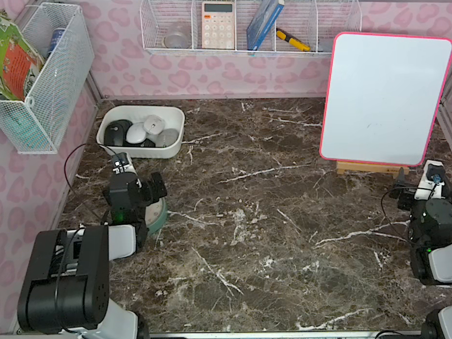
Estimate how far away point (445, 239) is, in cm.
70.3
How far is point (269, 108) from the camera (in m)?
1.200
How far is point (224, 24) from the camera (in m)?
0.968
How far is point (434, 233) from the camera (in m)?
0.701
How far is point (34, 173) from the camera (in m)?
0.949
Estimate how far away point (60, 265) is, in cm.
51.3
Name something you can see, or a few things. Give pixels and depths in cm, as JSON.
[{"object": "pink white calculator", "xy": [218, 28], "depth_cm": 96.8}, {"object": "green snack bag", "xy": [10, 61], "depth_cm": 75.1}, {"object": "yellow utility knife", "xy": [295, 42], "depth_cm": 99.5}, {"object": "clear tape roll", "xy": [173, 40], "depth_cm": 99.2}, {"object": "white board pink frame", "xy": [381, 98], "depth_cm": 92.9}, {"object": "blue book", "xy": [261, 26], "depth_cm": 92.1}]
